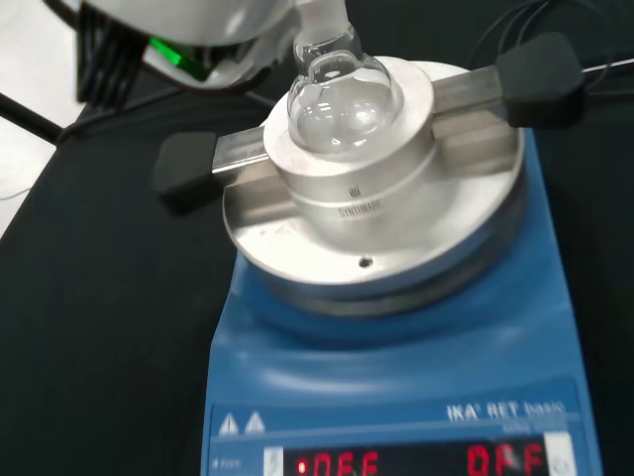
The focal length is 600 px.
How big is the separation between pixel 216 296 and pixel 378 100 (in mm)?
186

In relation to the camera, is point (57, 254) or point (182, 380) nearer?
point (182, 380)

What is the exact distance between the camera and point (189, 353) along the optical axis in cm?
35.4

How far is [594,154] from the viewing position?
360 mm

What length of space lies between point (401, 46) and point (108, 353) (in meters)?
0.32

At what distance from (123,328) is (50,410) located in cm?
6.1

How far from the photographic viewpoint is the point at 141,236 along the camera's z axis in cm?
43.3

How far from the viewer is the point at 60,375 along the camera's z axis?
37.2 centimetres

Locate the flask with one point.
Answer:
(342,88)

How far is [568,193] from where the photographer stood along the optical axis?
1.139 ft

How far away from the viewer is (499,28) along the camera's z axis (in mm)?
462

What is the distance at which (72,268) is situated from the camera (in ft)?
1.42

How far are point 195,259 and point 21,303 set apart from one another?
0.424 feet

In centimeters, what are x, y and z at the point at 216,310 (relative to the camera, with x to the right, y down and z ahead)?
(-6.3, 4.4, 36.8)

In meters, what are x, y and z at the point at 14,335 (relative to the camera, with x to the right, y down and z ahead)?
(-0.202, 0.064, 0.405)

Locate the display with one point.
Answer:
(416,462)

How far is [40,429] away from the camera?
0.35 meters

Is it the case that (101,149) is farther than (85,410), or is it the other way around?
(101,149)
